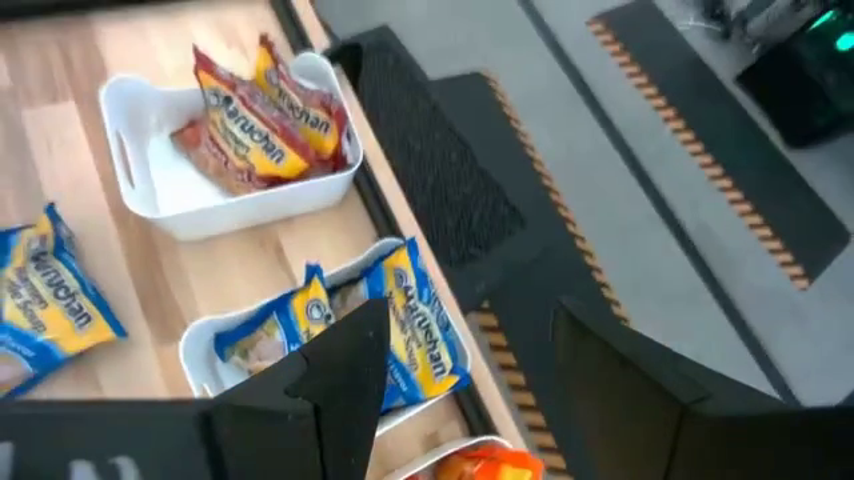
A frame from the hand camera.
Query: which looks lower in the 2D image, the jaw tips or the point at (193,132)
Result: the jaw tips
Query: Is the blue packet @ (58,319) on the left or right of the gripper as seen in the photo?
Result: left
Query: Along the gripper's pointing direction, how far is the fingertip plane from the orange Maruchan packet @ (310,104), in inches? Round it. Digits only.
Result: 12
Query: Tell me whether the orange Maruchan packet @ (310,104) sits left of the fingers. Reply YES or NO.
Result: YES
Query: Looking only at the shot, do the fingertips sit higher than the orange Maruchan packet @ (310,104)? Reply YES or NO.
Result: NO
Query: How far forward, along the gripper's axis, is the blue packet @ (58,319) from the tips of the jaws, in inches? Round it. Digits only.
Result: 8
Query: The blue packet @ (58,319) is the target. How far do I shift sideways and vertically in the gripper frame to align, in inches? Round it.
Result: 12 to the left and 5 down
